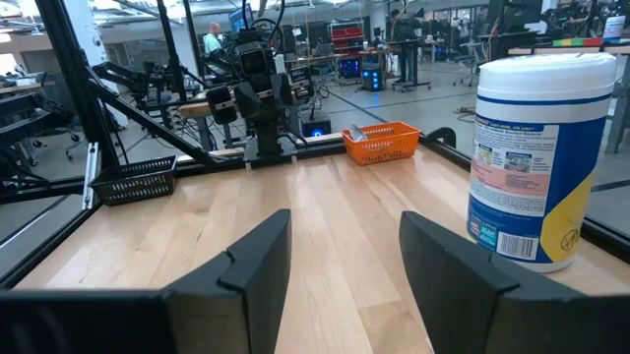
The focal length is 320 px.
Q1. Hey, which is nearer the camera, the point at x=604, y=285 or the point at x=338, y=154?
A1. Of the point at x=338, y=154 and the point at x=604, y=285, the one nearer the lens is the point at x=604, y=285.

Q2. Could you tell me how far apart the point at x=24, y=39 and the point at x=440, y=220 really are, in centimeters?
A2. Going straight from the point at x=24, y=39 to the point at x=440, y=220 covers 638.2 cm.

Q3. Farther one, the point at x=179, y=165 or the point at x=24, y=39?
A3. Of the pair the point at x=179, y=165 and the point at x=24, y=39, the one farther out is the point at x=24, y=39.

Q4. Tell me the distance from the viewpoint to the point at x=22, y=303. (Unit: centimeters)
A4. The point at x=22, y=303 is at a depth of 3.5 cm.

